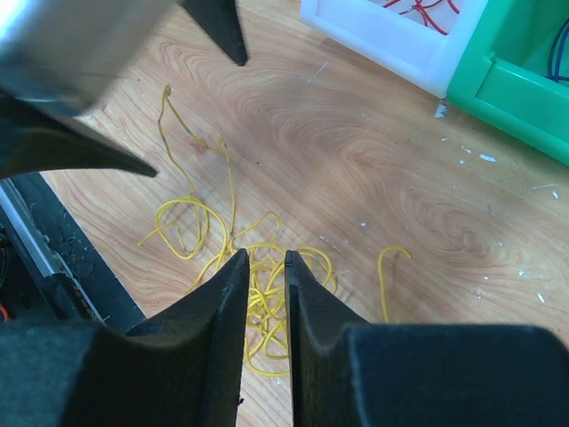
[request] Determine whether the surface at x=57, y=237 is located at a distance greater than 20 centimetres from the camera.
[reply] Yes.
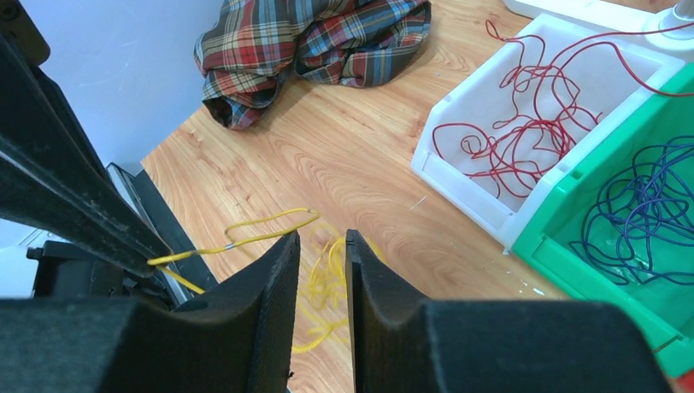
[request] Determine whether the surface at x=291, y=118 is located at a distance greater than 120 centimetres from the camera.
[reply] No.
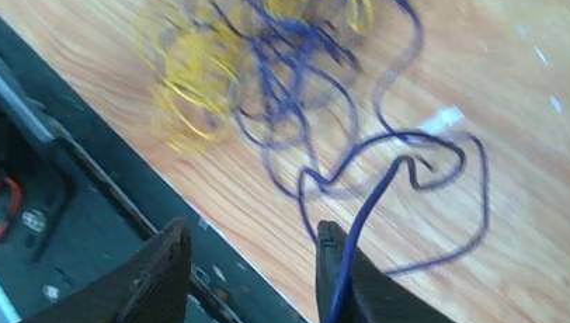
[request] Determine whether the surface at x=253, y=201 is located at a distance greater than 20 centimetres from the camera.
[reply] Yes.
